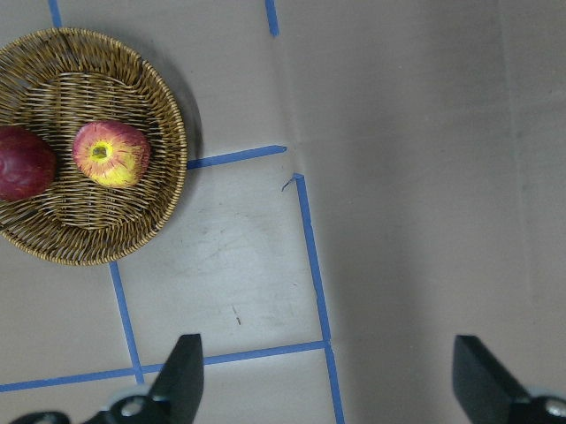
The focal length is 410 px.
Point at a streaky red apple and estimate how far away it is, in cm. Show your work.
Position in the image: (110, 149)
Endpoints: (96, 181), (125, 124)
Apparent span = √((125 - 96)² + (181 - 124)²) = 64 px
Physical span ≈ 6.3 cm
Distance from the camera = focal length · physical span / apparent span = 410 · 6.3 / 64 = 40.4 cm
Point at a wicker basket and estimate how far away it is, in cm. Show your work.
Position in the image: (67, 79)
Endpoints: (93, 32), (93, 264)
Apparent span = 264 - 32 = 232 px
Physical span ≈ 23.9 cm
Distance from the camera = focal length · physical span / apparent span = 410 · 23.9 / 232 = 42.2 cm
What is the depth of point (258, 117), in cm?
45.2
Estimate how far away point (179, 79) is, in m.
0.451
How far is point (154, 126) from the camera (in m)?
0.454
